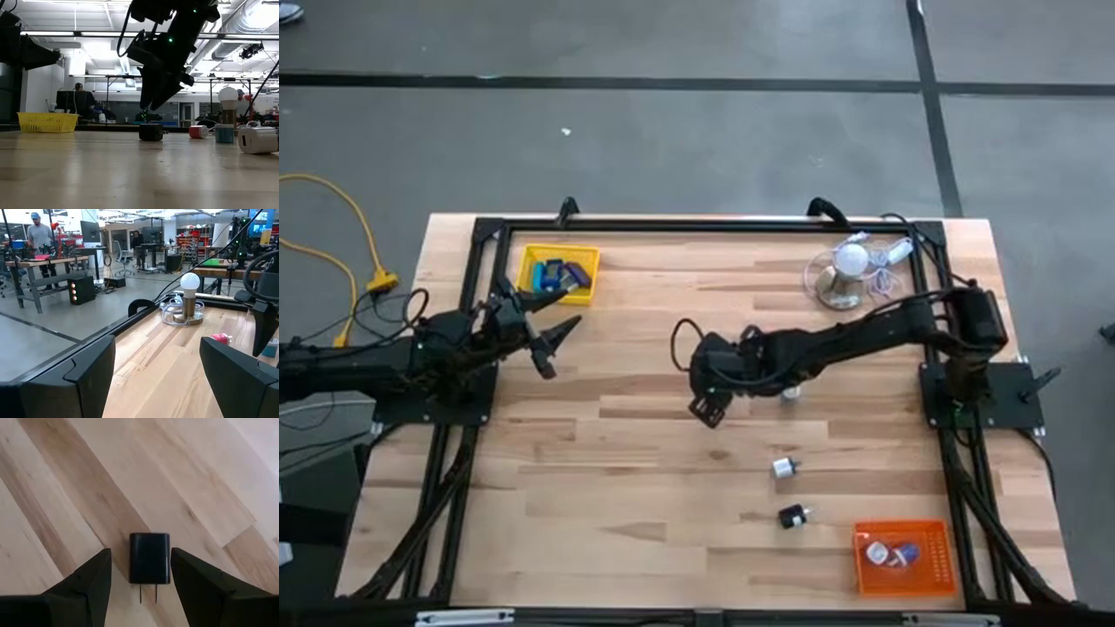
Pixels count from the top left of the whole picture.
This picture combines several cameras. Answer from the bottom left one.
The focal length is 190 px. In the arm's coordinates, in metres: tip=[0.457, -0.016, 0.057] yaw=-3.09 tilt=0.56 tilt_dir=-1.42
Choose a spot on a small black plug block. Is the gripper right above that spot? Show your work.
Small black plug block: pixel (149, 557)
Where the gripper would land: (145, 556)
Gap right in the picture ≈ 0.003 m
Gap up in the picture ≈ -0.001 m
Picture right, in the arm's axes = (cos(yaw), sin(yaw)) = (cos(-3.09), sin(-3.09)) = (-0.999, -0.052)
Picture up, in the arm's axes = (-sin(yaw), cos(yaw)) = (0.052, -0.999)
Move = gap right × picture right + gap up × picture up = 0.003 × (-0.999, -0.052) + (-0.001) × (0.052, -0.999) = (-0.003, 0.001) m
Target = tip + move = (0.457, -0.016) + (-0.003, 0.001) = (0.454, -0.015) m
Distance to move = √((-0.003)² + 0.001²) = 0.003 m
Lined up (within 0.02 m)? 0.003 < 0.02, so yes
